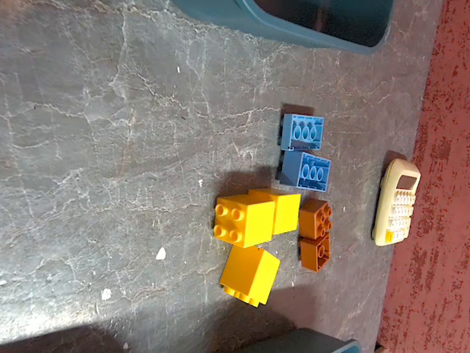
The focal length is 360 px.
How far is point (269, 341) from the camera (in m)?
0.371
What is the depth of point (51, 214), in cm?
19.9
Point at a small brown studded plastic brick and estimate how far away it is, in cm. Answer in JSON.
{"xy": [316, 211], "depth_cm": 39.0}
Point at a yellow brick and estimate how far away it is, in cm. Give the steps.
Location: (252, 267)
Edge pixels: (226, 265), (273, 283)
Size in pixels = √((273 − 226)² + (283 − 265)²) = 50 px
True size ≈ 4.3 cm
Distance from the camera = focal length × true size ÷ size in pixels = 360 × 4.3 ÷ 50 = 31.0 cm
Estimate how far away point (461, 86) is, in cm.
68.6
